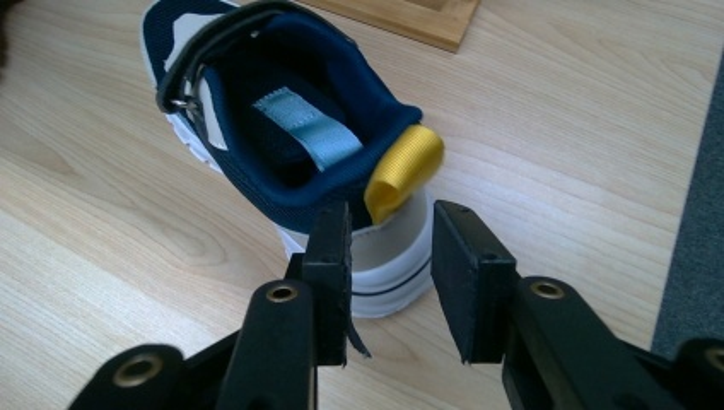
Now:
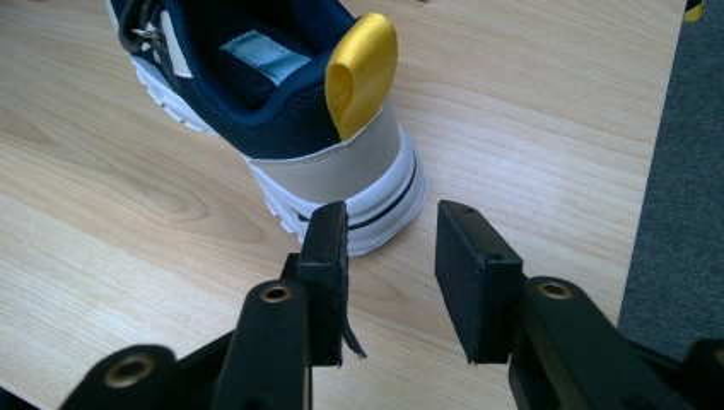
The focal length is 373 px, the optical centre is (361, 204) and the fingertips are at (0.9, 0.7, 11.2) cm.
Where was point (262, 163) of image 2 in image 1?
[291, 233]
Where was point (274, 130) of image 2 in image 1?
[307, 214]
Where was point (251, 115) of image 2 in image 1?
[286, 194]
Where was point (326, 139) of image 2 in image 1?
[358, 223]
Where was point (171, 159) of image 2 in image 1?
[193, 201]
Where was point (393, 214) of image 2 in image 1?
[414, 282]
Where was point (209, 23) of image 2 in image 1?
[241, 76]
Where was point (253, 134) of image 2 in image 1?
[286, 213]
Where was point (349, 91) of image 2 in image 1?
[389, 196]
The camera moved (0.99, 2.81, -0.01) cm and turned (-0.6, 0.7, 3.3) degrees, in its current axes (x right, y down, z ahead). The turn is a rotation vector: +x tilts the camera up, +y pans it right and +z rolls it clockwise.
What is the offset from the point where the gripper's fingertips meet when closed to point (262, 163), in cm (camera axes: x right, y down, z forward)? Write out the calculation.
In image 1: (291, 233)
Lens distortion: small
With the camera's turn undone = (291, 233) rotated by (0.6, -0.7, -3.3) degrees = (288, 233)
Parallax in y = 233 - 163 = 70 px
Pixels from centre = 233 - 204 = 29 px
Depth = (focal length * move down - pixels from centre * move ahead) / parallax = (373 * 2.81 - 29 * (-0.01)) / 70 = (1048.13 - (-0.29)) / 70 = 1048.42 / 70 = 15.0 cm
Right of the camera = (x - centre x) * depth / focal length = (262 - 361) * 15.0 / 373 = -4.0 cm
Down from the camera = (y - centre y) * depth / focal length = (163 - 204) * 15.0 / 373 = -1.6 cm
Offset = (right, down, depth) - fingertips = (-4.0, -1.6, 15.0) - (0.9, 0.7, 11.2) = (-4.9, -2.3, 3.8) cm
Would closing now pinch that exact spot? no
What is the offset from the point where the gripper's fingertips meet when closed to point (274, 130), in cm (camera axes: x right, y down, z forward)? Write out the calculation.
In image 1: (307, 214)
Lens distortion: small
With the camera's turn undone = (307, 214) rotated by (0.6, -0.7, -3.3) degrees = (303, 213)
Parallax in y = 213 - 130 = 83 px
Pixels from centre = 213 - 204 = 9 px
Depth = (focal length * move down - pixels from centre * move ahead) / parallax = (373 * 2.81 - 9 * (-0.01)) / 83 = (1048.13 - (-0.09)) / 83 = 1048.22 / 83 = 12.6 cm
Right of the camera = (x - centre x) * depth / focal length = (274 - 361) * 12.6 / 373 = -2.9 cm
Down from the camera = (y - centre y) * depth / focal length = (130 - 204) * 12.6 / 373 = -2.5 cm
Offset = (right, down, depth) - fingertips = (-2.9, -2.5, 12.6) - (0.9, 0.7, 11.2) = (-3.8, -3.2, 1.4) cm
Would closing now pinch that exact spot? no
